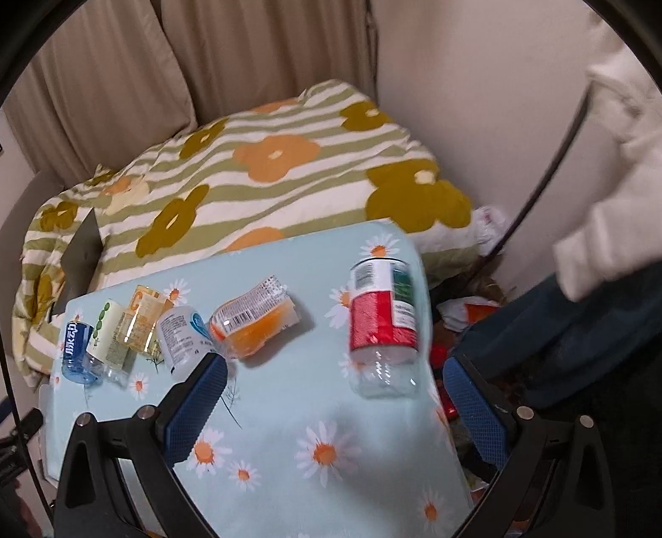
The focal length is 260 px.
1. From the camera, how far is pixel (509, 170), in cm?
55.6
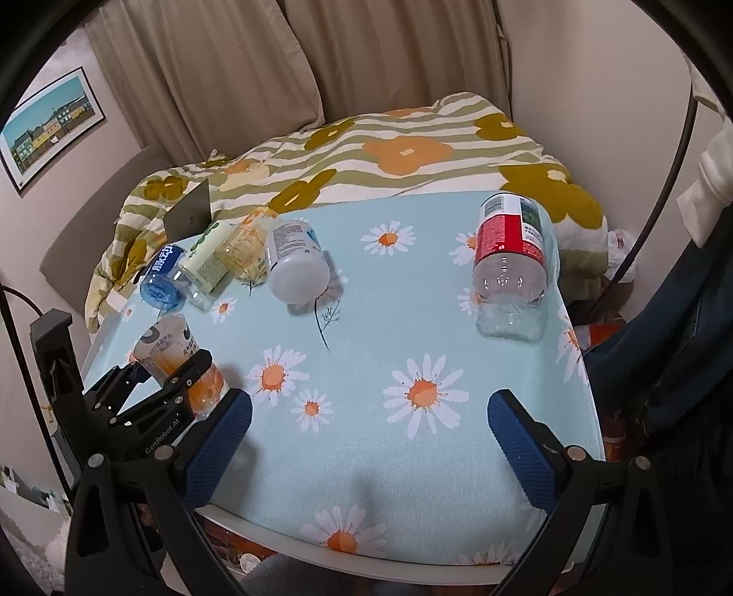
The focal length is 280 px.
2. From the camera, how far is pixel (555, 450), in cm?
6.7
